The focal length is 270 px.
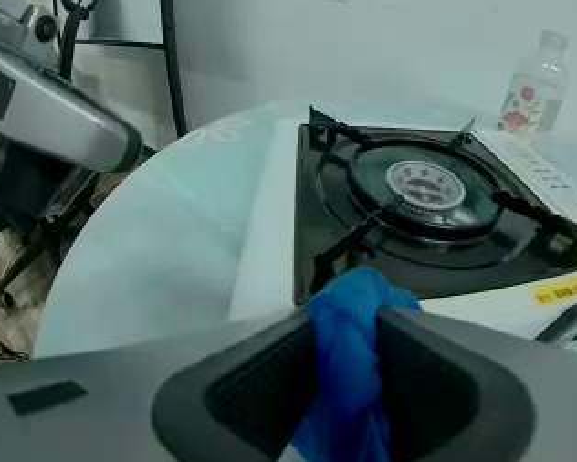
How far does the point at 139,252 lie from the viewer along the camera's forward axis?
271mm

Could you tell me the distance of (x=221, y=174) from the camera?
0.365 meters

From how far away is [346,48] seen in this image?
685 mm

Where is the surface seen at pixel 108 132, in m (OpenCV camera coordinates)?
(-0.085, -0.041, 0.116)

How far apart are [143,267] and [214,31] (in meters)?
1.050

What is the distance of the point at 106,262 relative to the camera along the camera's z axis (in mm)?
262

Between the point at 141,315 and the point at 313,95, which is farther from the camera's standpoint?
the point at 313,95

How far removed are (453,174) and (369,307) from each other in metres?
0.173

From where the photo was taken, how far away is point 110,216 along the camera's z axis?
1.012ft

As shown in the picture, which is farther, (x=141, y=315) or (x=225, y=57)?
(x=225, y=57)

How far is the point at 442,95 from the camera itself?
61.2 cm

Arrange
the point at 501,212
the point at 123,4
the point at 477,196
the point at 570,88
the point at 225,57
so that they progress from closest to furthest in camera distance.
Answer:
the point at 501,212, the point at 477,196, the point at 570,88, the point at 123,4, the point at 225,57

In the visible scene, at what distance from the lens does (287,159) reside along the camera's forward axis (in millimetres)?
231

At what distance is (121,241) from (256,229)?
185 mm

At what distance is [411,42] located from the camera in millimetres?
571

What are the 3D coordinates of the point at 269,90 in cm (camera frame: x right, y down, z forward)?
(-8.8, -51.2, 93.9)

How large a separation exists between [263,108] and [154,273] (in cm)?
41.0

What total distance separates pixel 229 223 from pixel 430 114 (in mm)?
518

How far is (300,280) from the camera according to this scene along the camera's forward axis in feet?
0.479

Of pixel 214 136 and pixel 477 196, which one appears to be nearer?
pixel 477 196

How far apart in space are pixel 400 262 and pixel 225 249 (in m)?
0.174

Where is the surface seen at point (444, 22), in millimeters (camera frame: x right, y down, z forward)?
(383, -522, 489)

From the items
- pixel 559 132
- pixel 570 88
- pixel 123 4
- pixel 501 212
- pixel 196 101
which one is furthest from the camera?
pixel 196 101
